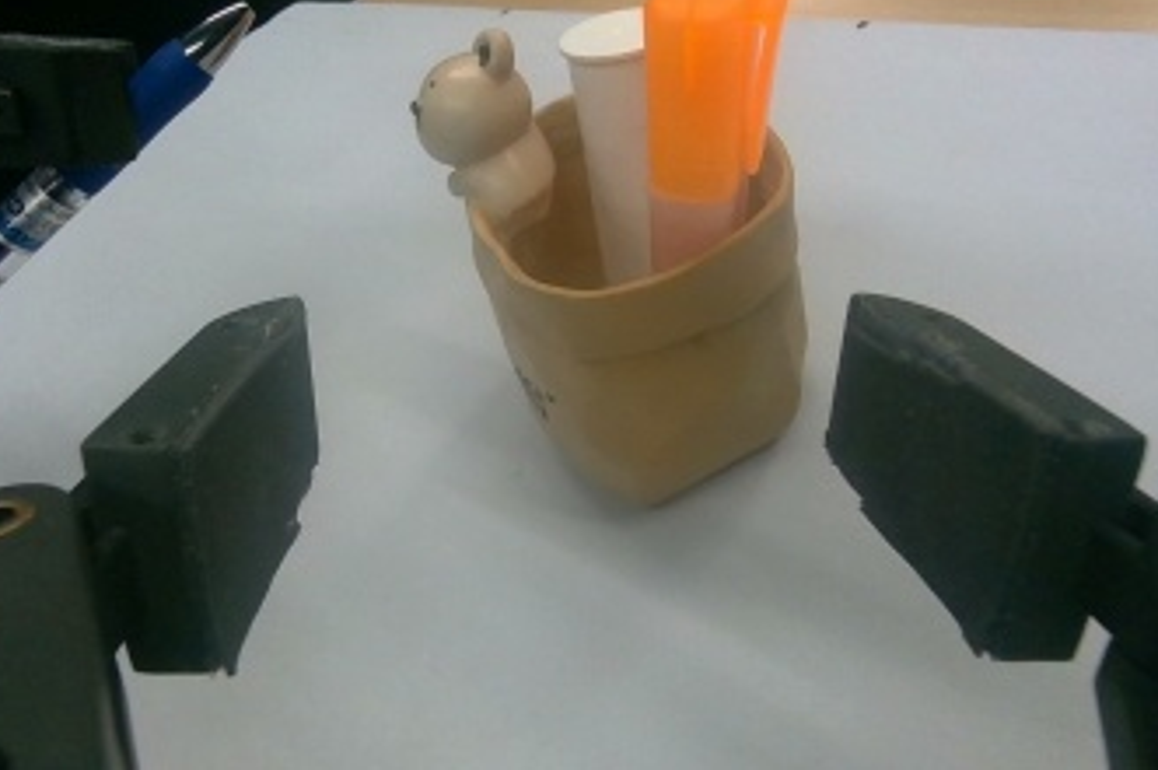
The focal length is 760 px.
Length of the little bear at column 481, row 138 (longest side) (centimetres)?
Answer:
approximately 3.8 cm
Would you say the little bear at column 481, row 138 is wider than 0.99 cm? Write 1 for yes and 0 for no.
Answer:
1
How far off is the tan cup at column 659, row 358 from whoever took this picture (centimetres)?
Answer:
approximately 15.2 cm
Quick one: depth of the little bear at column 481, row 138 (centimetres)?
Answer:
approximately 16.3 cm
